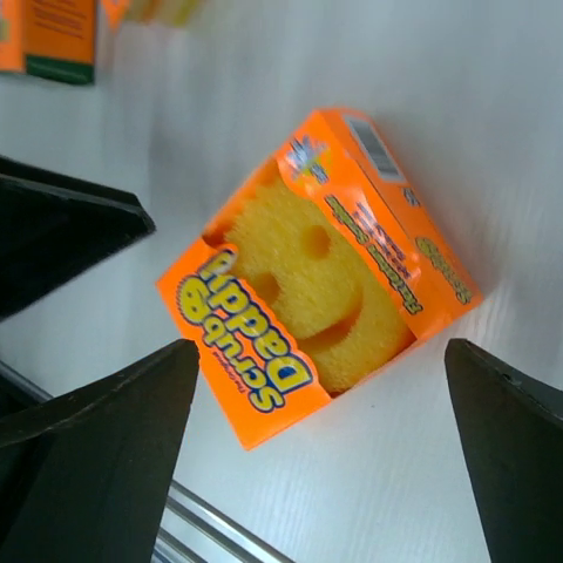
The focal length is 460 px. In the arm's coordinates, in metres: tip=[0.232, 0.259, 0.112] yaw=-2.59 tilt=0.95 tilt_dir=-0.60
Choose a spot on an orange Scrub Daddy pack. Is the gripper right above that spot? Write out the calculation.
Orange Scrub Daddy pack: at (324, 269)
Going straight down, the gripper lands at: (371, 332)
Gap right in the picture: about -0.021 m
Gap up in the picture: about 0.026 m
Picture right, in the arm's axes = (cos(yaw), sin(yaw)) = (cos(-2.59), sin(-2.59)) = (-0.852, -0.524)
Picture up, in the arm's axes = (-sin(yaw), cos(yaw)) = (0.524, -0.852)
Move = gap right * picture right + gap up * picture up = -0.021 * (-0.852, -0.524) + 0.026 * (0.524, -0.852) = (0.032, -0.011) m
New position = tip + move = (0.232, 0.259) + (0.032, -0.011) = (0.264, 0.248) m
Length of the move = sqrt(0.032^2 + (-0.011)^2) = 0.034 m
Lined up (within 0.02 m)? 0.034 >= 0.02, so no
